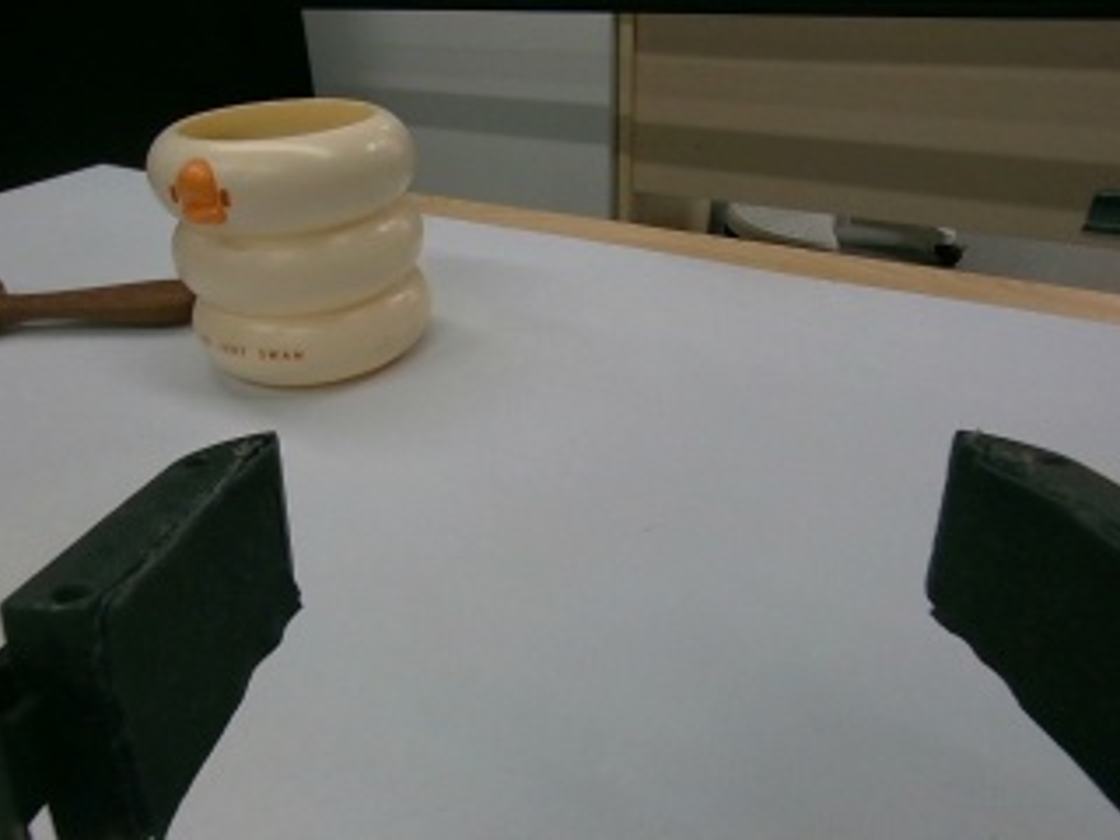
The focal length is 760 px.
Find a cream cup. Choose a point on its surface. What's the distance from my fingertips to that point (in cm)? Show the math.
Where the fingertips would meet: at (604, 463), depth ≈ 11.2 cm
Cream cup: at (285, 166), depth ≈ 27.0 cm
Forward = object depth − fingertip depth = 27.0 − 11.2 = 15.8 cm
Right of the fingertips ≈ -10.1 cm
Down from the fingertips ≈ -9.7 cm
Distance = √(forward² + right² + down²) = √(15.8² + (-10.1)² + (-9.7)²) = 21.1 cm
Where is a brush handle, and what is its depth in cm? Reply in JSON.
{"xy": [134, 306], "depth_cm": 36.4}
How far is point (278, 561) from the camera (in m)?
0.089
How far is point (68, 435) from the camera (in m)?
0.294
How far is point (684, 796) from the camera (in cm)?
16.5
